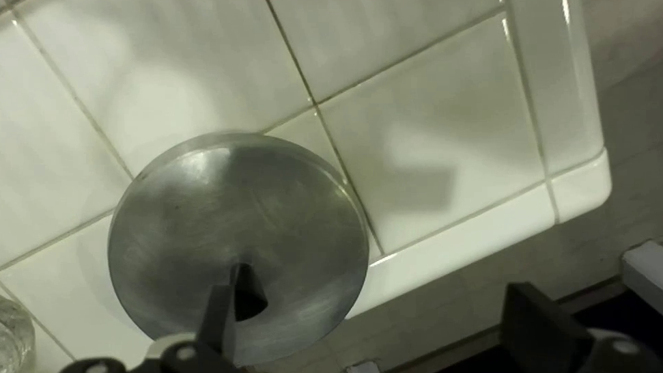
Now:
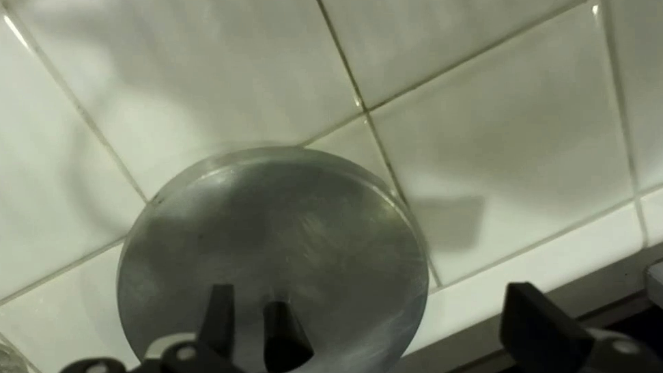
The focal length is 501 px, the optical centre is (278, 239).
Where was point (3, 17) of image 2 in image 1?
[14, 25]
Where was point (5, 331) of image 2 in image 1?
[13, 289]
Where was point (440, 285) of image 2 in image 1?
[384, 253]
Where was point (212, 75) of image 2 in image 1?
[186, 73]
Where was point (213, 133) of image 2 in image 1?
[188, 120]
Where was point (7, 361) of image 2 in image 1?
[15, 315]
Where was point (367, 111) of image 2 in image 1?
[316, 105]
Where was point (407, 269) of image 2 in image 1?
[350, 236]
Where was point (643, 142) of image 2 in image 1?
[550, 132]
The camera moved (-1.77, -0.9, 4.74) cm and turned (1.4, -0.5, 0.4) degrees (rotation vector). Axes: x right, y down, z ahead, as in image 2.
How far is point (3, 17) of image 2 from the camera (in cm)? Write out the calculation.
Match in image 1: (14, 25)
Lens distortion: small
Corrected for the turn = (14, 25) rotated by (-1.4, 0.5, -0.4) degrees = (21, 42)
Disparity in y = 42 - 17 = 25 px
Pixels from centre = 42 - 239 = -197 px
Depth = (focal length × move down - pixels from centre × move ahead) / disparity = (501 × (-0.9) - (-197) × 4.74) / 25 = (-450.9 - (-933.78)) / 25 = 482.88 / 25 = 19.3 cm
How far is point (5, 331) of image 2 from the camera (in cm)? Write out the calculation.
Match in image 1: (13, 289)
Lens distortion: small
Corrected for the turn = (13, 289) rotated by (-1.4, 0.5, -0.4) degrees = (18, 303)
Disparity in y = 303 - 331 = -28 px
Pixels from centre = 303 - 239 = 64 px
Depth = (focal length × move down - pixels from centre × move ahead) / disparity = (501 × (-0.9) - 64 × 4.74) / (-28) = (-450.9 - 303.36) / (-28) = -754.26 / (-28) = 26.9 cm
